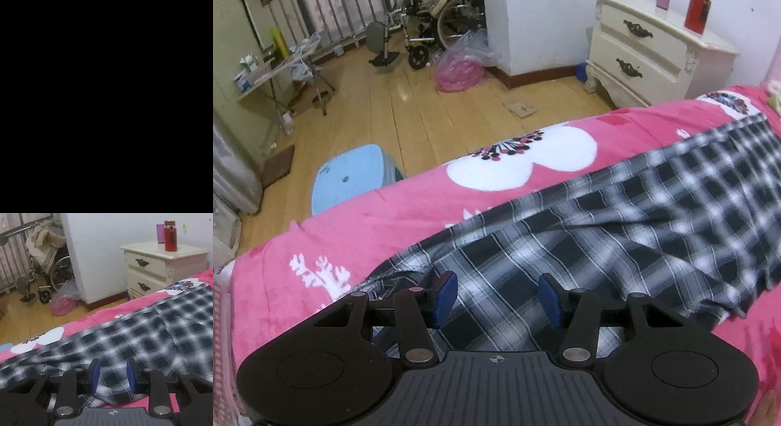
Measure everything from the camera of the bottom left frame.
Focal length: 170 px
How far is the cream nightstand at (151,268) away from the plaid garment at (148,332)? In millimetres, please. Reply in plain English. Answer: Between the cream nightstand at (151,268) and the plaid garment at (148,332), the distance is 726 mm.
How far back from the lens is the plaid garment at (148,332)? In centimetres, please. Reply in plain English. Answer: In this image, the depth of the plaid garment at (148,332) is roughly 40.9 cm.
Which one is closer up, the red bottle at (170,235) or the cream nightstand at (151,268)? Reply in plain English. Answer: The red bottle at (170,235) and the cream nightstand at (151,268) differ in depth, and the closer of them is the red bottle.
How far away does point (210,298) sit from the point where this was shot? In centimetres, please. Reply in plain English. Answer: Looking through the camera, point (210,298) is about 50.0 cm away.
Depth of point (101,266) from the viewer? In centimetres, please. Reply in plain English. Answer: From the viewpoint of this photo, point (101,266) is 138.7 cm away.
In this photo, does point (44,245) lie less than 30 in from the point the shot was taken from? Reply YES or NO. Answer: NO
